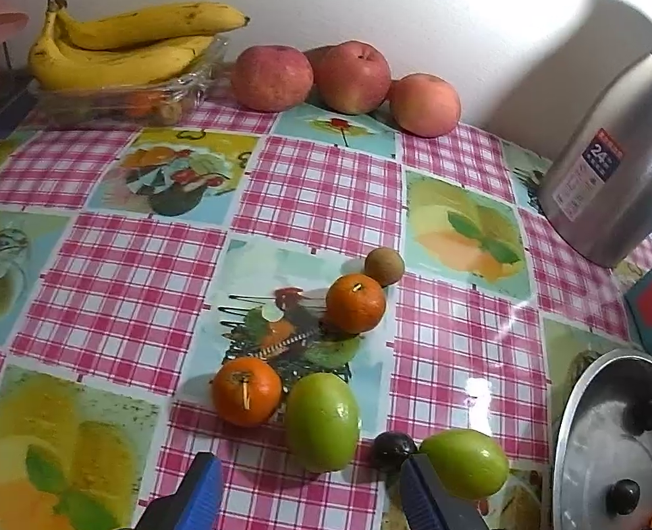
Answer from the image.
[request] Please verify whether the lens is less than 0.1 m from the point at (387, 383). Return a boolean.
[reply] False
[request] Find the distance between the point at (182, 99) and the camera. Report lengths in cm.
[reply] 33.3 cm
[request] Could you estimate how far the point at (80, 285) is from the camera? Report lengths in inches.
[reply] 9.4 in
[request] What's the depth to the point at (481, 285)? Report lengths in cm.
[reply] 29.6 cm
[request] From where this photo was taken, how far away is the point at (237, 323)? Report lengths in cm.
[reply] 24.2 cm
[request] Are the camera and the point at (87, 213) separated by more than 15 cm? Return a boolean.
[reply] True
